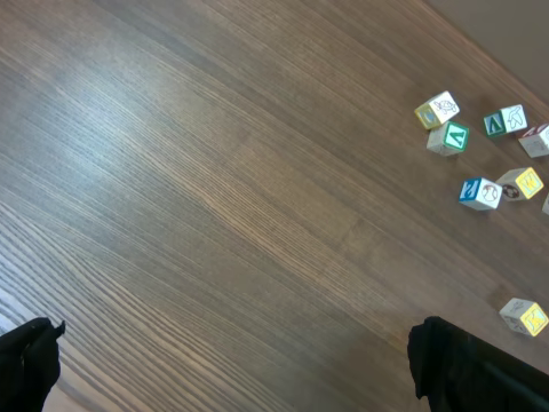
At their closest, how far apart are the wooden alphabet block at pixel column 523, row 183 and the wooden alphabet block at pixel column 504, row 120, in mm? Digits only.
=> 46
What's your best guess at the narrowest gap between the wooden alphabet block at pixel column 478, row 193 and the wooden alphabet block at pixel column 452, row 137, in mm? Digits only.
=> 36
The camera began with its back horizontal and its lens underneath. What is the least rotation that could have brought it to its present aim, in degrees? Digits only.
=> 15
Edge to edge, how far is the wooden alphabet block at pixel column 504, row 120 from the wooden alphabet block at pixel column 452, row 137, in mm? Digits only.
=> 53
